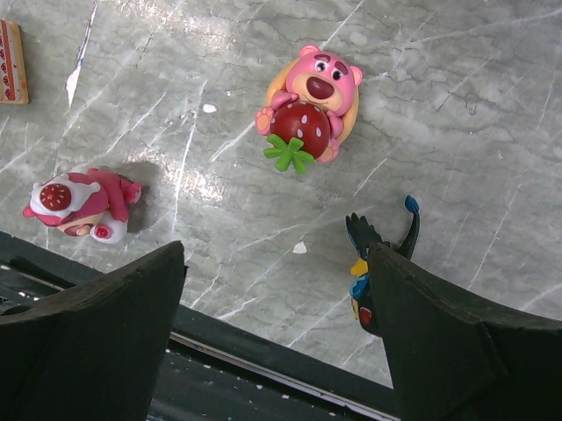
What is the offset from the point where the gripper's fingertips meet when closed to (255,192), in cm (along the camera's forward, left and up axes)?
(7.5, 1.6, 2.9)

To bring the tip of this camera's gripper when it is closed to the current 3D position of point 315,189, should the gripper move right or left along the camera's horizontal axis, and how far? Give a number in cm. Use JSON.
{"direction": "right", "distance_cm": 2.3}

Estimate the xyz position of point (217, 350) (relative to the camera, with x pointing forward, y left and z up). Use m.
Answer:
(0.254, 0.052, -0.105)

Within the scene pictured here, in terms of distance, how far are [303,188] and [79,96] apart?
153 mm

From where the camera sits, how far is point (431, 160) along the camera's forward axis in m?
0.215

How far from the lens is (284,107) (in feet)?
0.557

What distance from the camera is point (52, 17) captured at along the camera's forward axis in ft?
0.679

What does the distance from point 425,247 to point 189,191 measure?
159 mm

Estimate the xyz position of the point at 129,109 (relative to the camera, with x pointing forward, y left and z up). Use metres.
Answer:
(0.217, 0.100, 0.063)

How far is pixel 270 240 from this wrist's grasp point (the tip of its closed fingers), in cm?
8.2

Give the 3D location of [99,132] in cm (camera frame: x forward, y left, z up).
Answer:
(22.0, 12.1, 4.9)

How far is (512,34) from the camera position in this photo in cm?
19.7

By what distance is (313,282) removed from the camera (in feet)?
0.773

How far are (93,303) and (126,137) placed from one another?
164mm

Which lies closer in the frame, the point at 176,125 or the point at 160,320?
the point at 160,320

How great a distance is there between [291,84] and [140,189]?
11.8 centimetres

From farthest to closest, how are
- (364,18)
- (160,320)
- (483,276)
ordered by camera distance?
(483,276)
(364,18)
(160,320)

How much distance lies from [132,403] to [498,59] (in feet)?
0.802

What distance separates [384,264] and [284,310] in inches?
5.26

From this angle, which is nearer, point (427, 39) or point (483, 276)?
point (427, 39)

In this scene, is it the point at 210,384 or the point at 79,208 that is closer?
the point at 79,208

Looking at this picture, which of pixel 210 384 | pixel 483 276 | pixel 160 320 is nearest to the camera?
pixel 160 320

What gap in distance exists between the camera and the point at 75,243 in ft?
0.781

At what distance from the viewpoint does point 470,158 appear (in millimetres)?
213

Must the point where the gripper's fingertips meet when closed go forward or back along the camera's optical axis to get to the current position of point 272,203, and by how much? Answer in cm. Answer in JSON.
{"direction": "forward", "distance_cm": 7.6}

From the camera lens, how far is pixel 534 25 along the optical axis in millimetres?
196

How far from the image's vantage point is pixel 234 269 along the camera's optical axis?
0.775 ft
